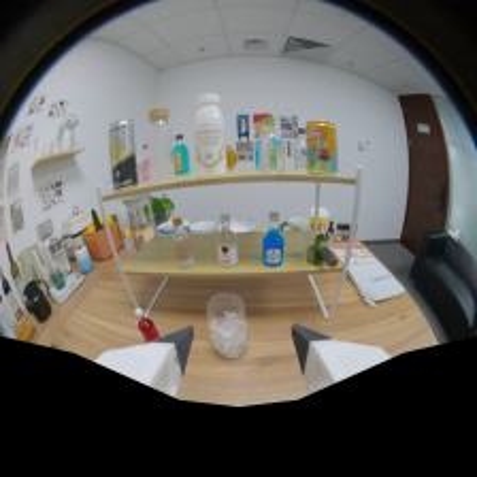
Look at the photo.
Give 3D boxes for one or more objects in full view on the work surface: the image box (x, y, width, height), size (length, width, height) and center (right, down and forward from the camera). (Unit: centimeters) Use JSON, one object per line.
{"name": "clear glass cup", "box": [207, 294, 40, 64], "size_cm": [6.9, 6.4, 13.0], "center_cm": [-1.8, 17.4, 31.5]}

